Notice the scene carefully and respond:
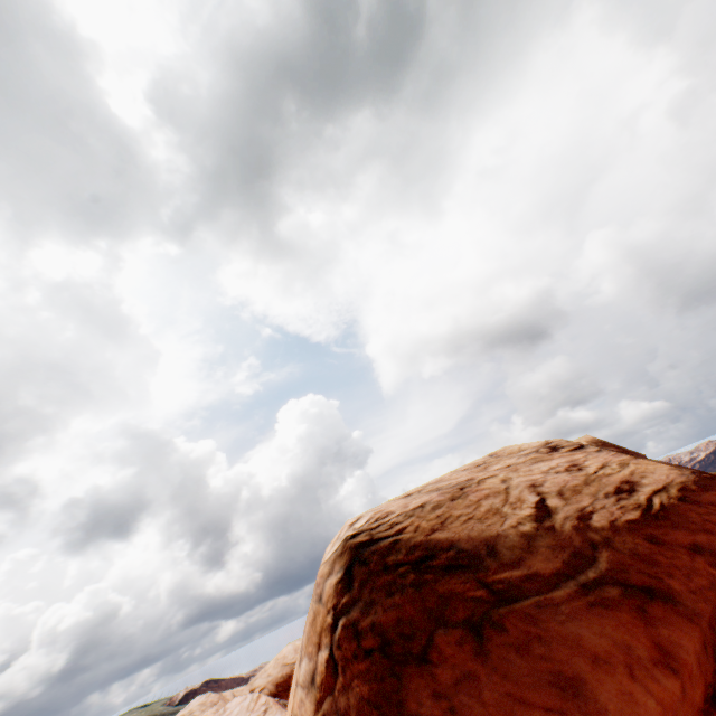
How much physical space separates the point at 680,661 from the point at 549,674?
5.51ft

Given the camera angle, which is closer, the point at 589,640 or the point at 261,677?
the point at 589,640

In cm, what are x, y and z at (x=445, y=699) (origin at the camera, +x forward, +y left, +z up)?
(498, -122, -475)

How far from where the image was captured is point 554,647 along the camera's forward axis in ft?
15.8

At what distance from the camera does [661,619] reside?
497 centimetres

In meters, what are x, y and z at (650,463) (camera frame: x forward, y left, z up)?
(7.99, -6.53, -2.36)

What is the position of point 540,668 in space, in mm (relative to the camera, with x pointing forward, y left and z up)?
(4762, -2433, -4129)

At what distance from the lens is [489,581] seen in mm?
5777

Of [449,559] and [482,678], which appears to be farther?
[449,559]

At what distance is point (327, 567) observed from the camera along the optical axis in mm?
6969

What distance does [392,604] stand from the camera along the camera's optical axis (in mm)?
5918

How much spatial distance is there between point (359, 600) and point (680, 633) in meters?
4.56

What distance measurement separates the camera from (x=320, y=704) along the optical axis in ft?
19.3

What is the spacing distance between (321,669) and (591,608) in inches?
175

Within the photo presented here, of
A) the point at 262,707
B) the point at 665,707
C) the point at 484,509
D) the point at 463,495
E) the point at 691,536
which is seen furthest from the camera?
the point at 262,707

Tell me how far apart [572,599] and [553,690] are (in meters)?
1.20

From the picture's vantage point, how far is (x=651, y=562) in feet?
18.3

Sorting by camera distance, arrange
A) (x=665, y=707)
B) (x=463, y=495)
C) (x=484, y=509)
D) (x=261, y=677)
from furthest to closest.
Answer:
(x=261, y=677), (x=463, y=495), (x=484, y=509), (x=665, y=707)

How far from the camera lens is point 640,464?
807 cm

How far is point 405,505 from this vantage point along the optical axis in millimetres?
8508

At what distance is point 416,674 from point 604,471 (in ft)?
19.2

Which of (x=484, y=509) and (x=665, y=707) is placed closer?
(x=665, y=707)

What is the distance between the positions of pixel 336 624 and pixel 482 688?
2410 millimetres
